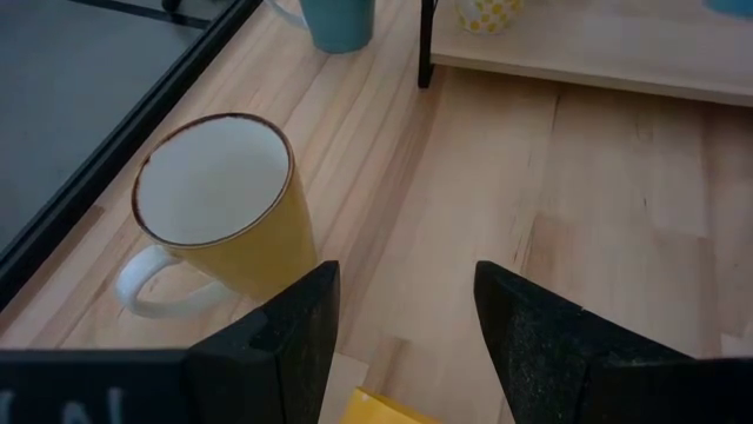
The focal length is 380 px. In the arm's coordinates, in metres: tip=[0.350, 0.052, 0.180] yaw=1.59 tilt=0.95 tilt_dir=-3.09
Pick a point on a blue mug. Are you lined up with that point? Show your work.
Blue mug: at (338, 19)
Spot straight below the gripper: (404, 396)
Gap right in the image ≈ -0.060 m
Gap up in the image ≈ 0.356 m
Image right, in the arm's axes = (cos(yaw), sin(yaw)) = (cos(1.59), sin(1.59)) = (-0.019, 1.000)
Image up, in the arm's axes = (-sin(yaw), cos(yaw)) = (-1.000, -0.019)
Move = gap right * image right + gap up * image up = -0.060 * (-0.019, 1.000) + 0.356 * (-1.000, -0.019) = (-0.355, -0.067) m
New position = tip + move = (0.350, 0.052) + (-0.355, -0.067) = (-0.005, -0.015) m
Distance to move = sqrt((-0.355)^2 + (-0.067)^2) = 0.361 m
Lined up (within 0.02 m)? 0.361 >= 0.02, so no
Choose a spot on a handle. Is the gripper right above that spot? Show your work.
Handle: at (153, 259)
Spot straight below the gripper: (404, 396)
Gap right in the image ≈ -0.140 m
Gap up in the image ≈ 0.053 m
Image right, in the arm's axes = (cos(yaw), sin(yaw)) = (cos(1.59), sin(1.59)) = (-0.019, 1.000)
Image up, in the arm's axes = (-sin(yaw), cos(yaw)) = (-1.000, -0.019)
Move = gap right * image right + gap up * image up = -0.140 * (-0.019, 1.000) + 0.053 * (-1.000, -0.019) = (-0.050, -0.141) m
New position = tip + move = (0.350, 0.052) + (-0.050, -0.141) = (0.300, -0.089) m
Distance to move = sqrt((-0.050)^2 + (-0.141)^2) = 0.150 m
Lined up (within 0.02 m)? 0.150 >= 0.02, so no
